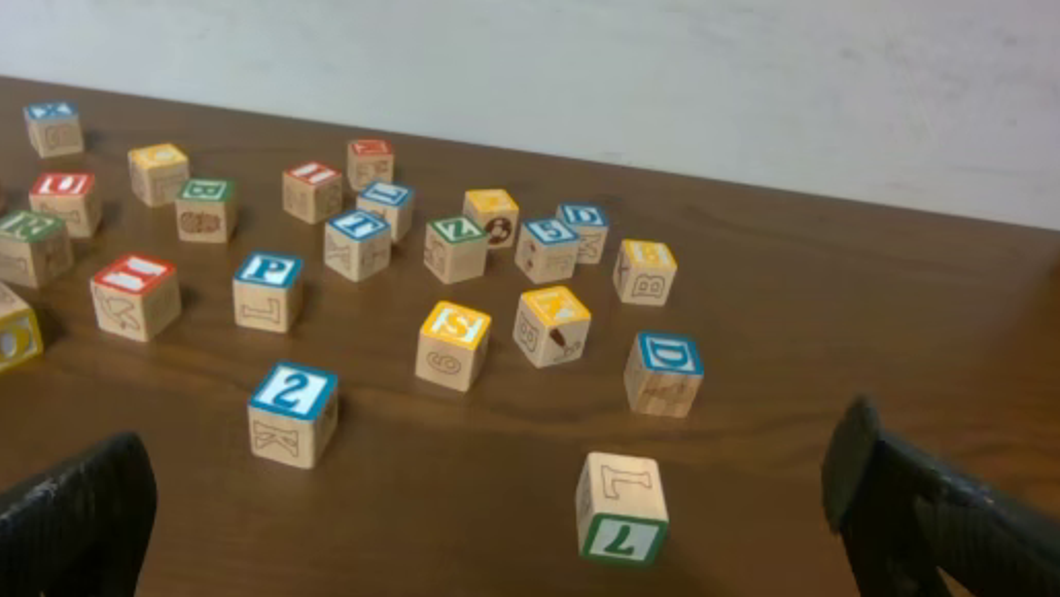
What's the block at pixel (295, 398)'s width? Give it in centimeters.

3.7 cm

